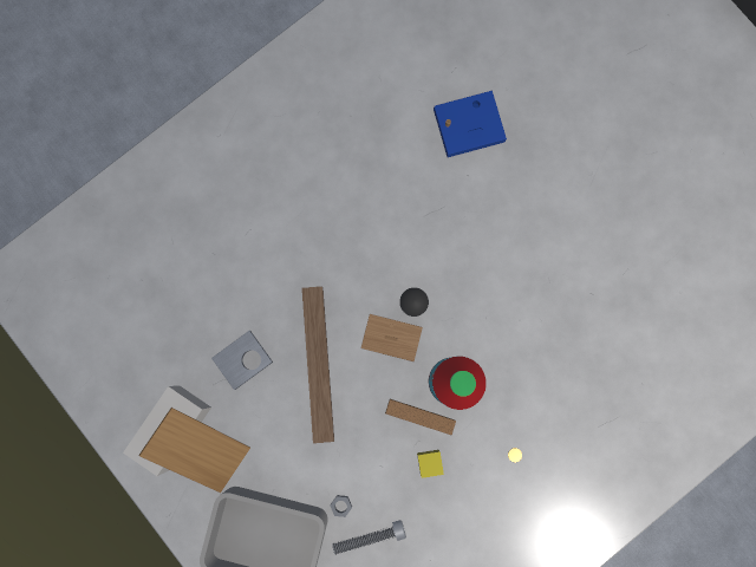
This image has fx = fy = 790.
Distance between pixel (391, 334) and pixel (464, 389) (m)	0.177
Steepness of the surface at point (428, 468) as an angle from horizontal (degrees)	0
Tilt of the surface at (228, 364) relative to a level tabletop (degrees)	0
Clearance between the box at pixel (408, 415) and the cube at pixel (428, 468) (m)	0.025
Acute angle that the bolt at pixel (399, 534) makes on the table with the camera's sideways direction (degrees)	16
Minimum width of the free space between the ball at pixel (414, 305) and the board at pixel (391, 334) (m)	0.011
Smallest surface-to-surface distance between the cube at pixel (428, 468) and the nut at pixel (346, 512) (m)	0.101
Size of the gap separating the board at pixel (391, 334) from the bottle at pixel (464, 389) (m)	0.026
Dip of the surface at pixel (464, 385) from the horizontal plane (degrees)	0
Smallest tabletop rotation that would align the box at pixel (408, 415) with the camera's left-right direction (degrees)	18
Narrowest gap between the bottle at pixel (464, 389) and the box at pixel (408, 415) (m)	0.015
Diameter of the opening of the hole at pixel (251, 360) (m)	0.027
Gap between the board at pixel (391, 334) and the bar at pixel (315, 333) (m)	0.046
